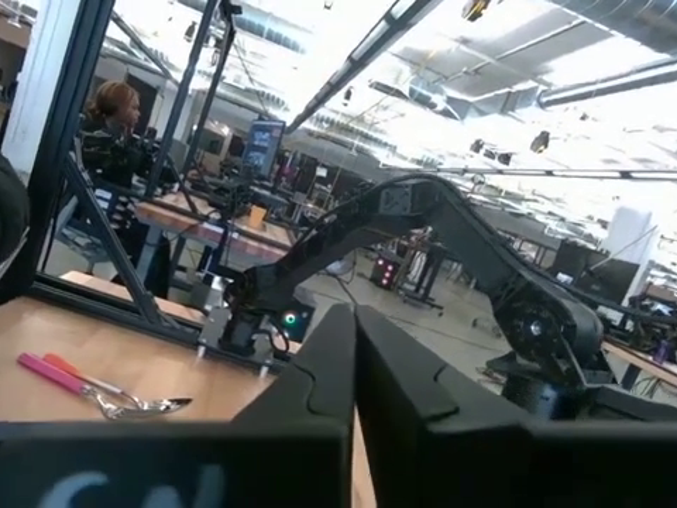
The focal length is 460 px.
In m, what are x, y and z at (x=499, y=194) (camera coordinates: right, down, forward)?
(1.669, -0.626, 4.927)

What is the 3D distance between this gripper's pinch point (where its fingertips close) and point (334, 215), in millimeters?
547

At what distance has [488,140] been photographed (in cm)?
484.4

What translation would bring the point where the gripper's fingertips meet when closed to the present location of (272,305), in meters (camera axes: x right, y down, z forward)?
(-0.108, 0.066, 0.630)

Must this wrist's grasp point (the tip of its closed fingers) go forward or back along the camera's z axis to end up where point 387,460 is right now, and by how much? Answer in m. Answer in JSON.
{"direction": "back", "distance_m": 0.036}

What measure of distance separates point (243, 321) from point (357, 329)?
68.2cm

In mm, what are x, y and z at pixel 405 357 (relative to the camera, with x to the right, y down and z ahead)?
(11, 17, 78)

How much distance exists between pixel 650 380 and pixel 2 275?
3.790 meters

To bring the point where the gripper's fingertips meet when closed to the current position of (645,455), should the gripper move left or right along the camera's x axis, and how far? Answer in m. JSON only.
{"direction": "right", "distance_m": 0.023}

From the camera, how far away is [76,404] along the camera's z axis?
1.587 ft

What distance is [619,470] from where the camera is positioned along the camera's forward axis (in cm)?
3.8

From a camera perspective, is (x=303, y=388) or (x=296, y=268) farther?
(x=296, y=268)

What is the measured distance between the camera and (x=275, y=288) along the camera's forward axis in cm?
72.0

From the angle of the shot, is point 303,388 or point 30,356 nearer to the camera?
point 303,388

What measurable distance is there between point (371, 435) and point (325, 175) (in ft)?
15.364

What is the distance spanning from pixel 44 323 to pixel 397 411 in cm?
70.2

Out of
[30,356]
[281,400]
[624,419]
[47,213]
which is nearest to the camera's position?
[281,400]

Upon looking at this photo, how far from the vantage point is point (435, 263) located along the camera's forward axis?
4.858 meters

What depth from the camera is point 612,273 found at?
3570 mm

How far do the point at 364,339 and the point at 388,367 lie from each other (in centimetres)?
1.3

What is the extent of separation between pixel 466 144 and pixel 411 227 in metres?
4.608

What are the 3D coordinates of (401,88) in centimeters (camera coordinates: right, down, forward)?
(62.2, -166.7, 466.6)

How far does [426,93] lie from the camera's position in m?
4.713

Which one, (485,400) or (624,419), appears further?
(624,419)

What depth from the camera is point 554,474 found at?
0.038 meters

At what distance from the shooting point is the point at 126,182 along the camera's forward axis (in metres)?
1.944

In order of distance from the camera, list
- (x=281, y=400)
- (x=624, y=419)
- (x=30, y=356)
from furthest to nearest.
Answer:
(x=30, y=356) → (x=624, y=419) → (x=281, y=400)
